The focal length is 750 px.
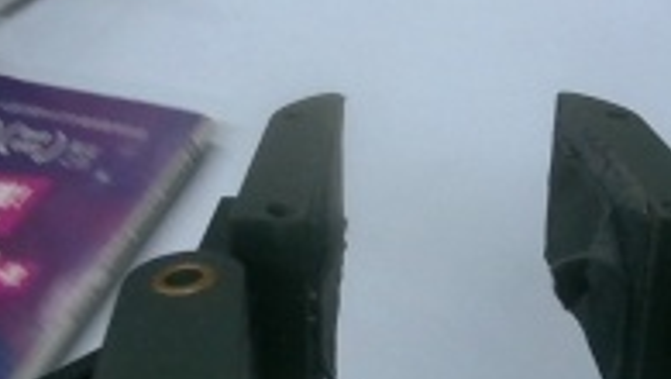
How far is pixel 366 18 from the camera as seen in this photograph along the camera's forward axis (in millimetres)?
297

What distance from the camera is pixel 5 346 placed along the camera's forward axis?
0.22 meters

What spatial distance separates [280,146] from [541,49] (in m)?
0.20

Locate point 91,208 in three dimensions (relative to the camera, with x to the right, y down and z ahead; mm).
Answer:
(-77, 5, 244)

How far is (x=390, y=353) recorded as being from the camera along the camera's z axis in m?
0.21

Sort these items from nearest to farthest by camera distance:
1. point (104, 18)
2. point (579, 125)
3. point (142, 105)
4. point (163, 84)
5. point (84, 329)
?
point (579, 125)
point (84, 329)
point (142, 105)
point (163, 84)
point (104, 18)

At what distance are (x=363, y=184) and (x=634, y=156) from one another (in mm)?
165

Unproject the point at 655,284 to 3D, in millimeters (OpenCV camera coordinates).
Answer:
(31, 9, 73)

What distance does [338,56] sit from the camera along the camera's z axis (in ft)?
0.94

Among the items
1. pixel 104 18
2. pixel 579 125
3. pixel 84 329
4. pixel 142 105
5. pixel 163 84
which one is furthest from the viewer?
pixel 104 18

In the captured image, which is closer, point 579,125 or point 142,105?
point 579,125

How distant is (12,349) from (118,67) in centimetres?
13.4

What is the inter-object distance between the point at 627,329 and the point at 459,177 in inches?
6.33

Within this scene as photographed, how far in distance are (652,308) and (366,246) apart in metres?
0.16

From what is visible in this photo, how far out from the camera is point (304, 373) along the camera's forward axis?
7.9 cm

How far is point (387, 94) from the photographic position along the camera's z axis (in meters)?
0.27

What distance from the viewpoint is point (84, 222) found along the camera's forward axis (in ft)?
0.79

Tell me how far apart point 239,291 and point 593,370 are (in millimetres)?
146

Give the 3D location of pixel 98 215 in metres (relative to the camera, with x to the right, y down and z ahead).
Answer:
(-0.074, 0.007, 0.242)

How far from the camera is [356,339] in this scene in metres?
0.21

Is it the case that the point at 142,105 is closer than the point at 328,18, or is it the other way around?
the point at 142,105

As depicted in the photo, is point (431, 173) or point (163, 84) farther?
point (163, 84)

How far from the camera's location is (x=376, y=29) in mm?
291
